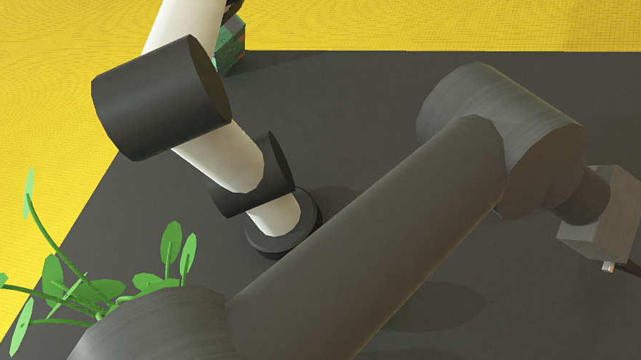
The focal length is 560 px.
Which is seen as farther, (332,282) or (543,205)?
(543,205)

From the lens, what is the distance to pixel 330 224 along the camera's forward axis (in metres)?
0.359

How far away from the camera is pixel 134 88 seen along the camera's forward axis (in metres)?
0.497

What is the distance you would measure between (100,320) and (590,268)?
2.017 ft

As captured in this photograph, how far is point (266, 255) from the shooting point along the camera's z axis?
84.2 cm

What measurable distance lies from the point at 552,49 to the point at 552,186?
161.0 cm

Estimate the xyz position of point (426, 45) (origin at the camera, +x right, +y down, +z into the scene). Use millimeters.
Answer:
(397, -504, 2105)

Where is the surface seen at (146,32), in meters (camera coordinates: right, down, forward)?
(-0.854, -0.723, 2.764)

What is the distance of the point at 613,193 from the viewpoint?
0.522m

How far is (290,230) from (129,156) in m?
0.350

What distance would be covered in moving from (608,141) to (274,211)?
1.575 ft

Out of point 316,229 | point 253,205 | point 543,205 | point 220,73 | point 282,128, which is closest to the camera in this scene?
point 543,205

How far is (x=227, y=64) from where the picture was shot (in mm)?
1099

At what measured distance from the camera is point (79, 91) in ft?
8.693

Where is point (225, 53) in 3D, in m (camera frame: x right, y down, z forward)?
(-0.169, -0.227, 1.008)

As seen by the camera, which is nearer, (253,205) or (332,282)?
(332,282)

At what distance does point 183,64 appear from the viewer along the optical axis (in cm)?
49.3

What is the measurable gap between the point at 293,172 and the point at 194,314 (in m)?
0.664

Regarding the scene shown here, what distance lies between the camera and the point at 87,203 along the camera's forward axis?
41.76 inches

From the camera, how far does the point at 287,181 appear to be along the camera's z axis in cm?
74.4

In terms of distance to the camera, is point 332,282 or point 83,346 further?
point 332,282

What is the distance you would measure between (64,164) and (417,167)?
7.505 feet

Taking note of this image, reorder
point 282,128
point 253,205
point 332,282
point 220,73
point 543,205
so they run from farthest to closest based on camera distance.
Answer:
point 220,73, point 282,128, point 253,205, point 543,205, point 332,282
